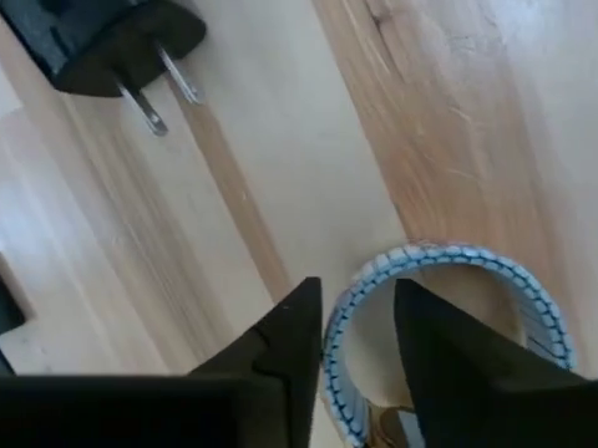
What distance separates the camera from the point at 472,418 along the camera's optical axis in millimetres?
61

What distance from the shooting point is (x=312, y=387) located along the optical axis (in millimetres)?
85

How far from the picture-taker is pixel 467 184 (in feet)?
0.345

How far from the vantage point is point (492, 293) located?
109mm

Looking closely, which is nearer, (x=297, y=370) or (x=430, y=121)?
(x=297, y=370)

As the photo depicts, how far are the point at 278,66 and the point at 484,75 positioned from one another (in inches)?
2.06

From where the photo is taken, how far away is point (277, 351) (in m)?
0.066

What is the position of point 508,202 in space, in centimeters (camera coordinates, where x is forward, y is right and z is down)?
(10.4, 5.6, -0.6)

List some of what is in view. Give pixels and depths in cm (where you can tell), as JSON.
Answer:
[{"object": "pale blue-white ring", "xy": [457, 269]}, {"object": "black plug", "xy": [121, 45], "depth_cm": 8.6}]

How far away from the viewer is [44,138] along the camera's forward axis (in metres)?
0.124

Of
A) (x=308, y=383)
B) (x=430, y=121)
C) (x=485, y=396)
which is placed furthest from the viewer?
(x=430, y=121)

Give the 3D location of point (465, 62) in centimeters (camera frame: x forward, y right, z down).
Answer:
(9.8, 4.1, -4.0)

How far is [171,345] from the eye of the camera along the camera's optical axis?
134 mm

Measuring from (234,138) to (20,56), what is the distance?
6.6cm

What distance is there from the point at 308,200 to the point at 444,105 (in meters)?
0.044

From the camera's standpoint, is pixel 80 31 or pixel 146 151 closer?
pixel 80 31

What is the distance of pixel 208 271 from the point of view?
125mm
